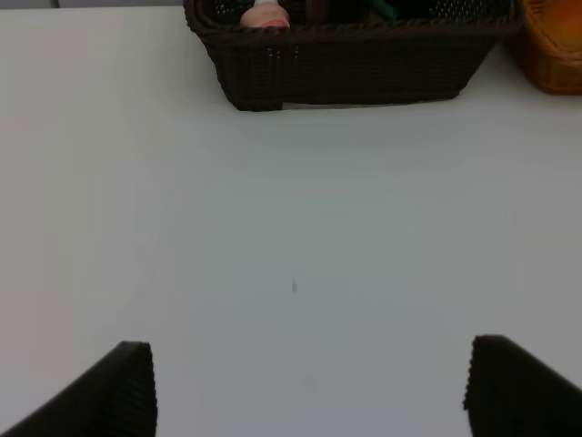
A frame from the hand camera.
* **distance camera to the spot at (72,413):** 9.0 centimetres.
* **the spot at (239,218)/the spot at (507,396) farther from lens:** The spot at (239,218).
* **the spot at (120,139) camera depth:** 52.8 centimetres.
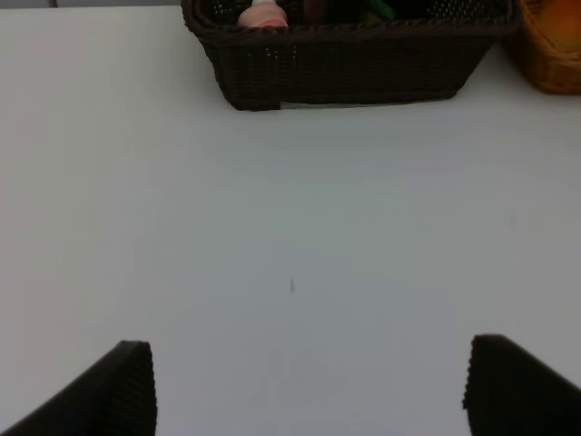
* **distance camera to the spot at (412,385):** 39.8 centimetres.
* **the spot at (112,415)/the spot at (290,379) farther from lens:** The spot at (290,379).
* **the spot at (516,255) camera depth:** 47.6 centimetres.
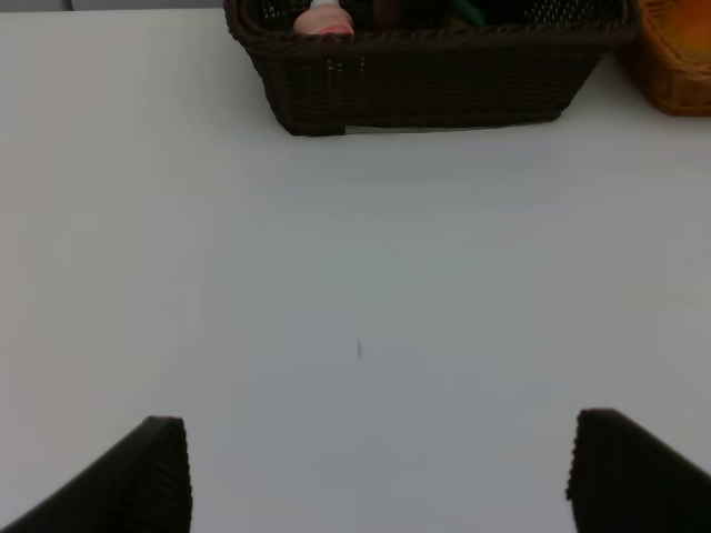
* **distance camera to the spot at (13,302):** 44.6 centimetres.
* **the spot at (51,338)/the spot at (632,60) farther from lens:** The spot at (632,60).
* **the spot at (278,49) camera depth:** 46.4 centimetres.
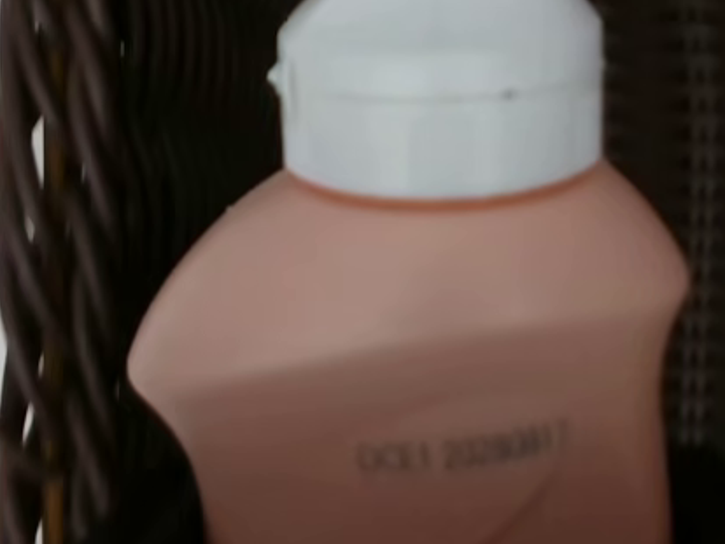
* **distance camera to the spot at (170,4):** 15.1 centimetres.
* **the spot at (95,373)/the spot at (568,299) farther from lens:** The spot at (95,373).
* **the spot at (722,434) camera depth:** 20.9 centimetres.
